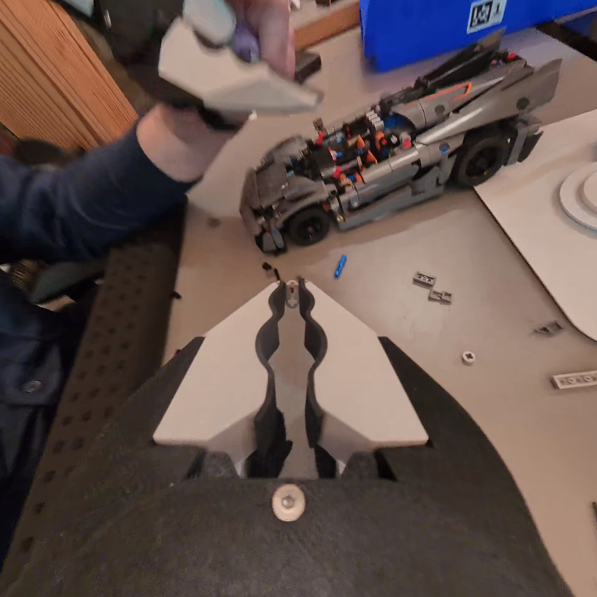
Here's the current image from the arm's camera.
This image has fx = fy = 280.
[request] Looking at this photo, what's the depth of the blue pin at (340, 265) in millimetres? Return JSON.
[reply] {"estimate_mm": 264}
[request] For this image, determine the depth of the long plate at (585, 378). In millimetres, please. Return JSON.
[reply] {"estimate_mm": 167}
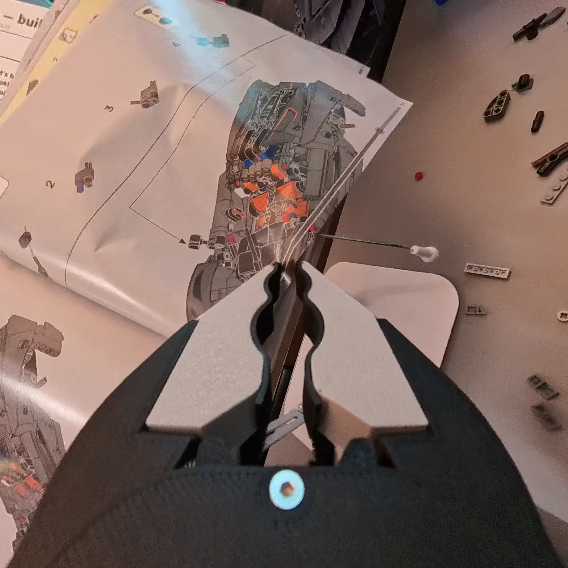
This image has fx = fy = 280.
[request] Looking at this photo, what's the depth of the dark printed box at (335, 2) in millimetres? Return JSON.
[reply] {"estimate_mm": 330}
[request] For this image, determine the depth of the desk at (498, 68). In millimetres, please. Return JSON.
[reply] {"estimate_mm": 278}
